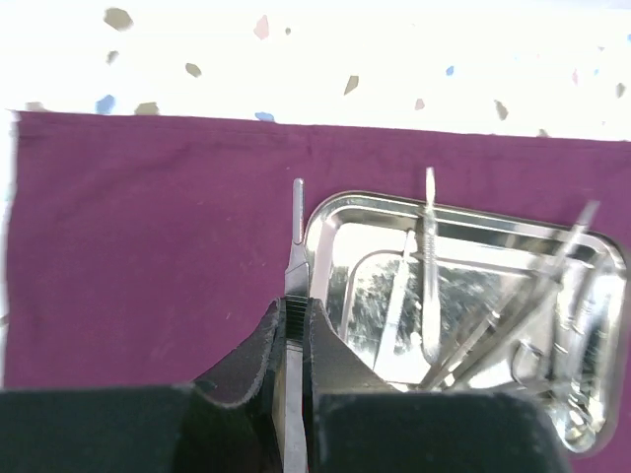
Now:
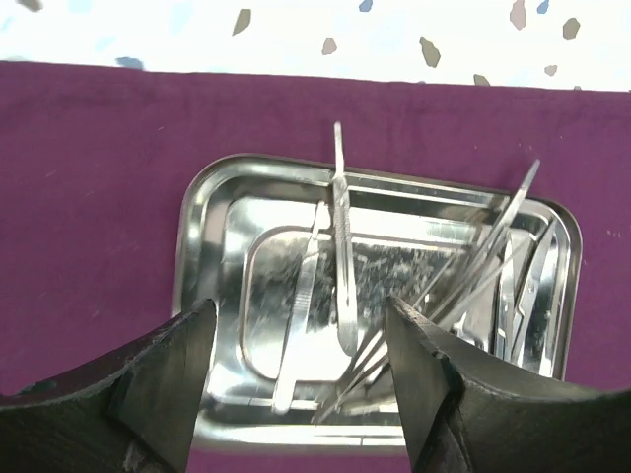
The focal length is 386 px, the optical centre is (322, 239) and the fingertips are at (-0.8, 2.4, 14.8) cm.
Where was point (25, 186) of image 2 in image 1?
[180, 212]
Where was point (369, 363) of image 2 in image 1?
[447, 368]
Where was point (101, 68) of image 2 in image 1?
[245, 121]
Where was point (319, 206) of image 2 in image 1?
[408, 234]
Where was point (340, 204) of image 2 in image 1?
[430, 233]
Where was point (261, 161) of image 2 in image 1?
[365, 196]
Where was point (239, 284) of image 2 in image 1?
[342, 297]
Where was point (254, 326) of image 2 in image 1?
[354, 333]
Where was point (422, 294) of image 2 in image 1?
[492, 311]
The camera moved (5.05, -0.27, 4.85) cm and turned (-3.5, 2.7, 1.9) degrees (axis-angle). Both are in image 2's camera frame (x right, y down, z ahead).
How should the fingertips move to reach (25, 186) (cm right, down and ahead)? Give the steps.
In image 1: (180, 212)
Lens distortion: small
Without the rotation = (180, 212) rotated by (3.5, -2.7, -1.9) degrees = (157, 193)
Shift in x = 157 - 25 = 132 px
Pixels from centre = 157 - 322 = -165 px
Depth = (focal length · move right - pixels from centre · move ahead) / shift = (386 · 5.05 - (-165) · 4.85) / 132 = (1949.3 - (-800.25)) / 132 = 2749.55 / 132 = 20.8 cm
Right of the camera ≈ -16.3 cm
Down from the camera ≈ -2.9 cm
Offset = (right, down, depth) - fingertips = (-16.3, -2.9, 20.8) - (-0.8, 2.4, 14.8) = (-15.5, -5.3, 6.0) cm
Would the fingertips close on that exact spot? no
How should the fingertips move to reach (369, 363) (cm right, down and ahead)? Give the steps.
In image 1: (447, 368)
Lens distortion: small
Without the rotation = (447, 368) rotated by (3.5, -2.7, -1.9) degrees = (429, 337)
Shift in x = 429 - 369 = 60 px
Pixels from centre = 429 - 322 = 107 px
Depth = (focal length · move right - pixels from centre · move ahead) / shift = (386 · 5.05 - 107 · 4.85) / 60 = (1949.3 - 518.95) / 60 = 1430.35 / 60 = 23.8 cm
Right of the camera = (x - centre x) · depth / focal length = (369 - 322) · 23.8 / 386 = 2.9 cm
Down from the camera = (y - centre y) · depth / focal length = (363 - 239) · 23.8 / 386 = 7.6 cm
Offset = (right, down, depth) - fingertips = (2.9, 7.6, 23.8) - (-0.8, 2.4, 14.8) = (3.7, 5.2, 9.0) cm
Would the fingertips close on that exact spot? no
